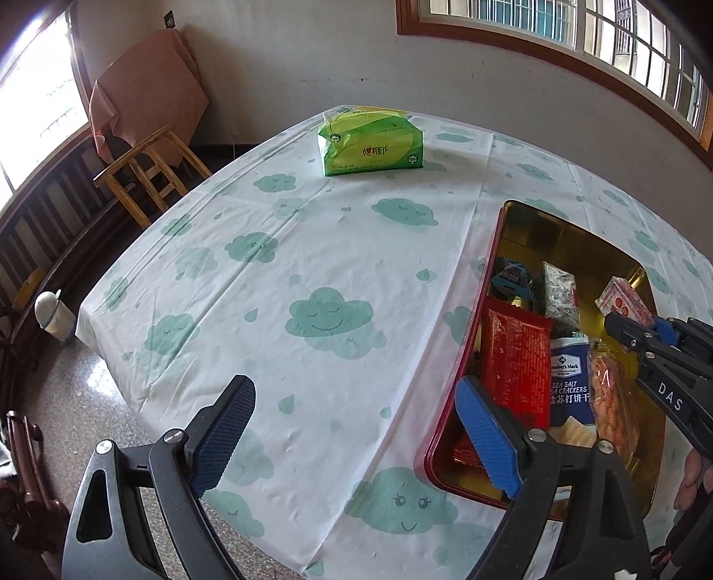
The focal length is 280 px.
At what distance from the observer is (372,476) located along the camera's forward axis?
139 mm

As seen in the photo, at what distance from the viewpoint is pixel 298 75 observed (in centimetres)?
115.6

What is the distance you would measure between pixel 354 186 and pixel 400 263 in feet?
0.461

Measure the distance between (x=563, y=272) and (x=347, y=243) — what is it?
0.200 m

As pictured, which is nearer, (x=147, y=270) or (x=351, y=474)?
(x=351, y=474)

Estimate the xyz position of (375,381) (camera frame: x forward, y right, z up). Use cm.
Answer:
(17.8, 1.3, -6.1)

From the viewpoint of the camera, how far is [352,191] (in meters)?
0.318

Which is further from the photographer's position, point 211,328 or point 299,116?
point 299,116

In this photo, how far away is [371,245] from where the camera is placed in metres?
0.256

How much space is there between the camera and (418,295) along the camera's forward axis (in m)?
0.218

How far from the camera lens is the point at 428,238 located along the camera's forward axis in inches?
10.18

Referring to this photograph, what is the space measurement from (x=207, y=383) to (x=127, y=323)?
0.478 ft

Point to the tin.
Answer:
(451, 415)

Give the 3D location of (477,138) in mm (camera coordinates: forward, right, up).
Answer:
(428, 226, 288)

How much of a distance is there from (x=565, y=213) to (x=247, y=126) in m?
1.963

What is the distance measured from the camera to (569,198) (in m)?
0.307

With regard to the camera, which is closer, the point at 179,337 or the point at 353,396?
the point at 353,396

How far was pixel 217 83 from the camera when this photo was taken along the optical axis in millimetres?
1379
